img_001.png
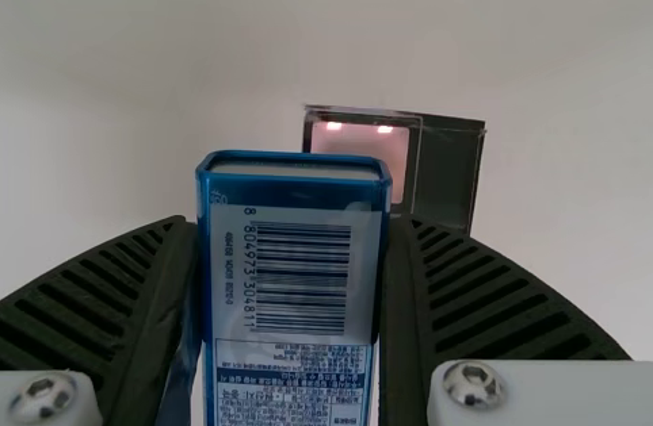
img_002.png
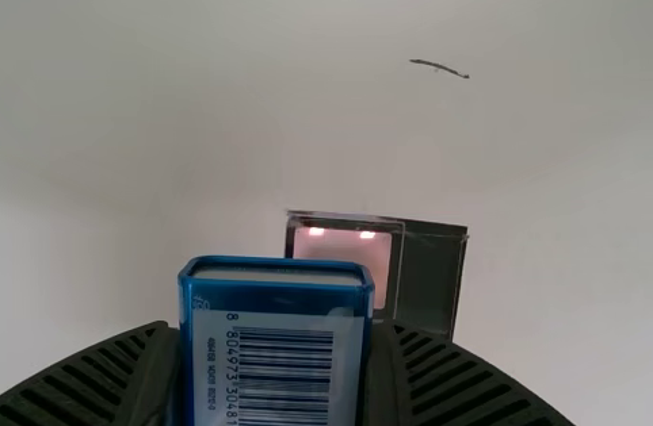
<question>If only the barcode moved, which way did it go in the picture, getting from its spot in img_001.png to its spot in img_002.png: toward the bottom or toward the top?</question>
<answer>Toward the bottom</answer>
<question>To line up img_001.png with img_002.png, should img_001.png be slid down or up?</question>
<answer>Down</answer>
